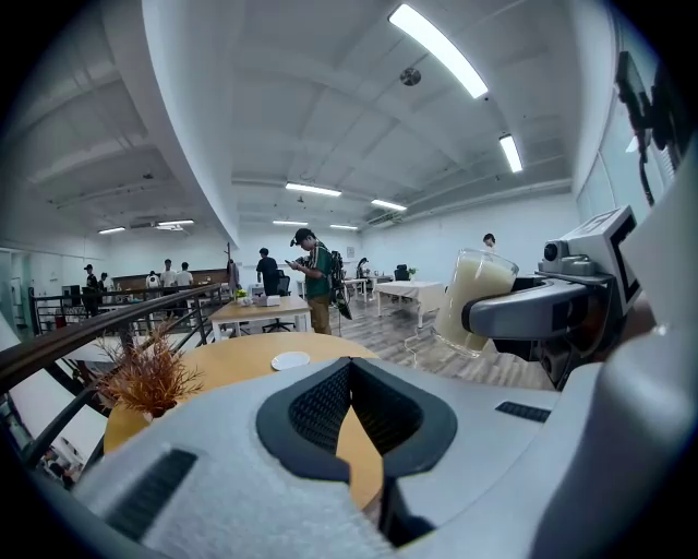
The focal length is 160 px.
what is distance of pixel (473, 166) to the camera Roughly 3.30 m
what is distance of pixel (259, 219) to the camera Roughly 5.92 m
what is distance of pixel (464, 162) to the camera Roughly 3.23 m
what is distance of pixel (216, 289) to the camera Roughly 2.68 m
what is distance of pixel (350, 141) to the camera Roughly 2.86 m
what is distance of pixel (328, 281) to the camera Roughly 1.83 m
